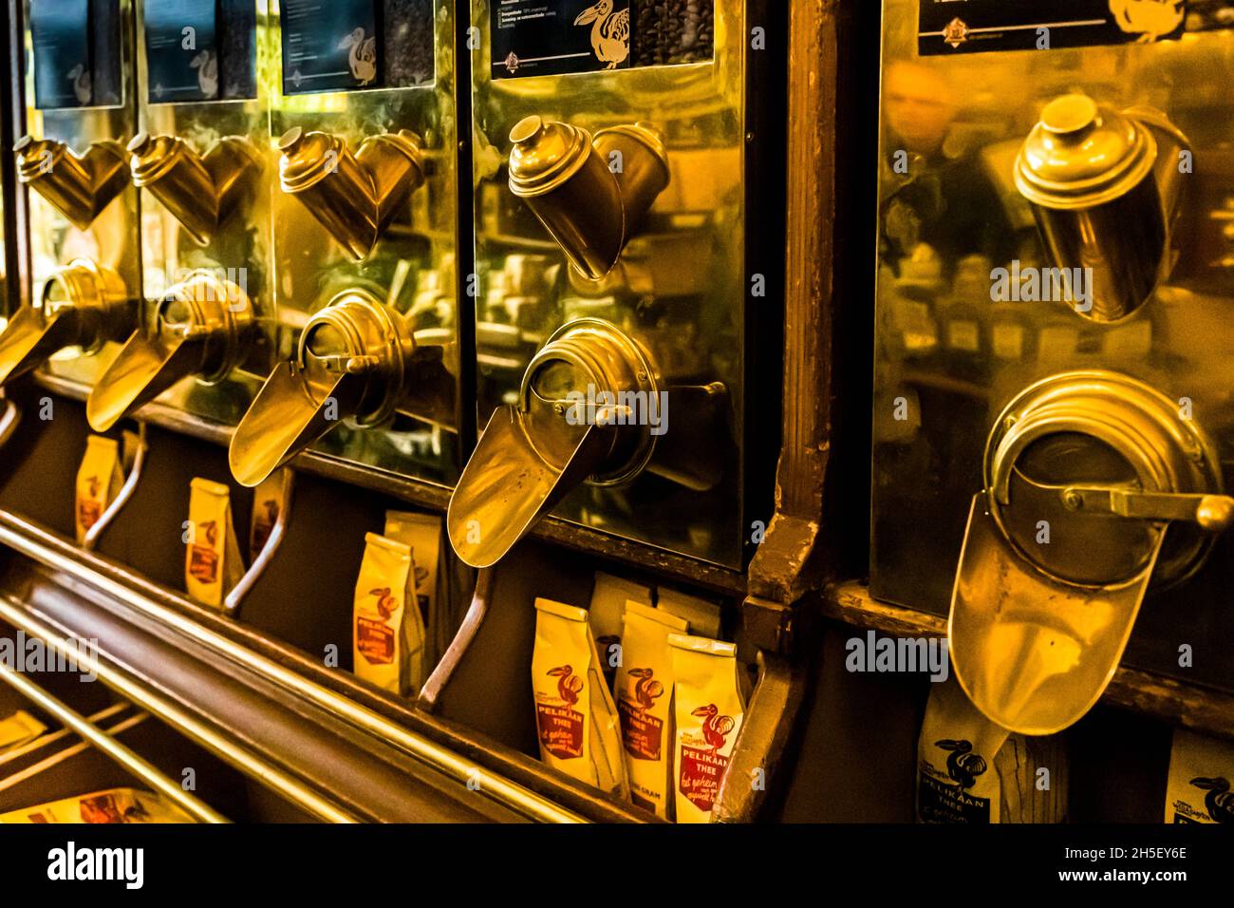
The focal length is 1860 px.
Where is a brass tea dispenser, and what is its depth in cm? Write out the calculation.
Location: (1105, 196)
Opposite edges: (1082, 94), (1130, 312)
Size in pixels = sqrt((1130 - 1082)**2 + (312 - 94)**2) = 223 px
Actual size ~ 15.1 cm
Distance = focal length * actual size / size in pixels = 1860 * 15.1 / 223 = 125.9 cm
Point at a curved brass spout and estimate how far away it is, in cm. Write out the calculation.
Location: (554, 438)
Opposite edges: (458, 554), (636, 341)
Size in pixels = sqrt((636 - 458)**2 + (554 - 341)**2) = 278 px
Actual size ~ 25.3 cm
Distance = focal length * actual size / size in pixels = 1860 * 25.3 / 278 = 169.3 cm
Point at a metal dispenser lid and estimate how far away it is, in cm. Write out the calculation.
Location: (1082, 155)
Opposite edges: (1016, 169), (1154, 140)
Size in pixels = sqrt((1154 - 1016)**2 + (169 - 140)**2) = 141 px
Actual size ~ 9.5 cm
Distance = focal length * actual size / size in pixels = 1860 * 9.5 / 141 = 125.3 cm
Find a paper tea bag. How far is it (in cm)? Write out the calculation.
Location: (646, 703)
Opposite edges: (642, 604), (657, 814)
Size in pixels = sqrt((657 - 642)**2 + (814 - 604)**2) = 211 px
Actual size ~ 20.6 cm
Distance = focal length * actual size / size in pixels = 1860 * 20.6 / 211 = 181.6 cm
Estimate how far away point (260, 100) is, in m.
2.17
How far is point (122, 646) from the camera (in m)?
2.23
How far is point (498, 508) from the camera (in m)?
1.70
